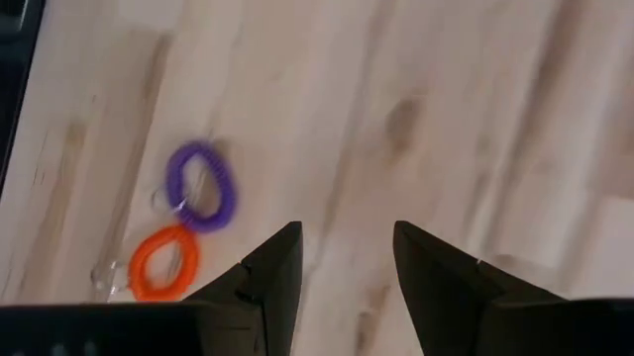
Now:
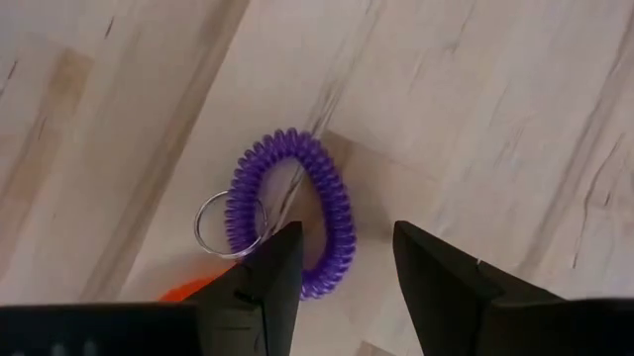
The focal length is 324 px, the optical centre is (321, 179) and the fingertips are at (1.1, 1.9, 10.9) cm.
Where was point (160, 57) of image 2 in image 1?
[122, 110]
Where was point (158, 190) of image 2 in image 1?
[129, 185]
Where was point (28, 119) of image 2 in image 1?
[58, 157]
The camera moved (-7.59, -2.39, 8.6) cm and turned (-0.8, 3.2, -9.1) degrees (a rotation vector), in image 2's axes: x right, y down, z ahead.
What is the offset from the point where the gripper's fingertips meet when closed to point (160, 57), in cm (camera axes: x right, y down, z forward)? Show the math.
In image 1: (122, 110)
Lens distortion: too large to triangulate
Depth ≈ 11.9 cm
Right of the camera = (x − centre x) × depth / focal length = (160 − 321) × 11.9 / 324 = -5.9 cm
Down from the camera = (y − centre y) × depth / focal length = (57 − 179) × 11.9 / 324 = -4.5 cm
Offset = (right, down, depth) − fingertips = (-5.9, -4.5, 11.9) − (1.1, 1.9, 10.9) = (-7.0, -6.4, 1.0) cm
Would closing now pinch that exact spot? no
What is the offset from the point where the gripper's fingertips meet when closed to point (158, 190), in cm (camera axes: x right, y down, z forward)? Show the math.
In image 1: (129, 185)
Lens distortion: small
Without the rotation = (129, 185) rotated by (0.8, -3.2, 9.1) degrees = (106, 148)
Shift in x = 106 − 158 = -52 px
Pixels from centre = 106 − 321 = -215 px
Depth = (focal length × move right − pixels from centre × move ahead) / shift = (324 × (-7.59) − (-215) × 8.6) / (-52) = (-2459.16 − (-1849)) / (-52) = -610.16 / (-52) = 11.7 cm
Right of the camera = (x − centre x) × depth / focal length = (158 − 321) × 11.7 / 324 = -5.9 cm
Down from the camera = (y − centre y) × depth / focal length = (190 − 179) × 11.7 / 324 = 0.4 cm
Offset = (right, down, depth) − fingertips = (-5.9, 0.4, 11.7) − (1.1, 1.9, 10.9) = (-7.0, -1.5, 0.8) cm
Would closing now pinch that exact spot? no
